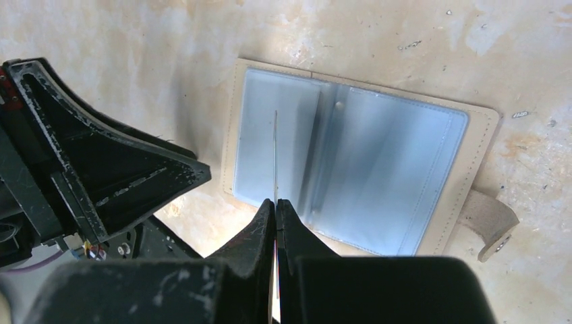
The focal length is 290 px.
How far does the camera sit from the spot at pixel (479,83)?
About 142 millimeters.

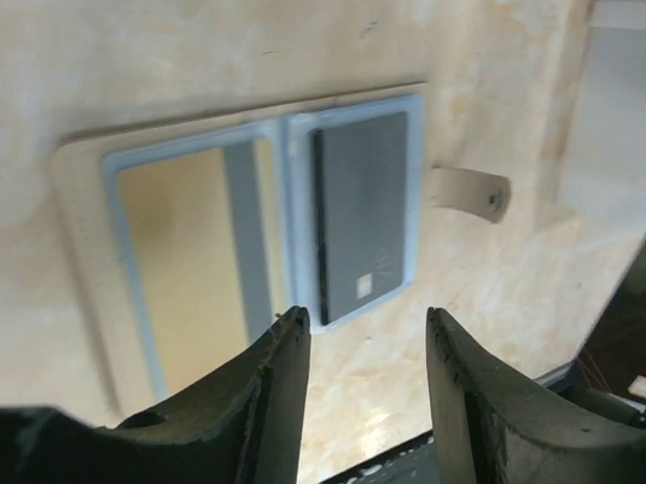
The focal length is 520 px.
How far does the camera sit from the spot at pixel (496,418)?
About 71 millimeters.

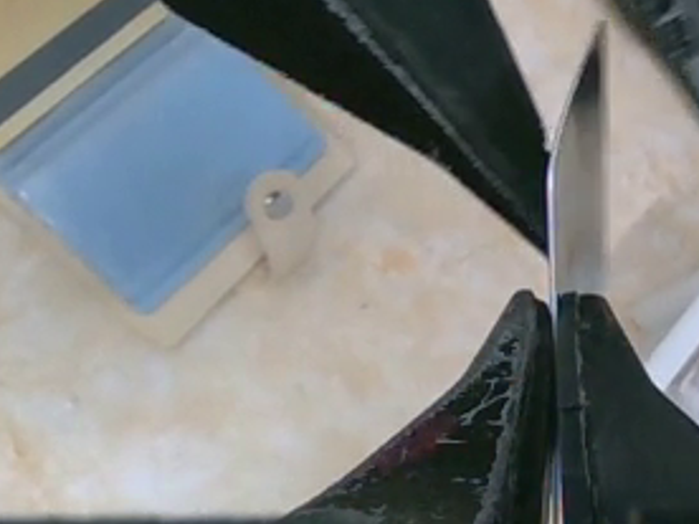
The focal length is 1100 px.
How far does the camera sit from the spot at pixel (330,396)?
About 422 millimeters.

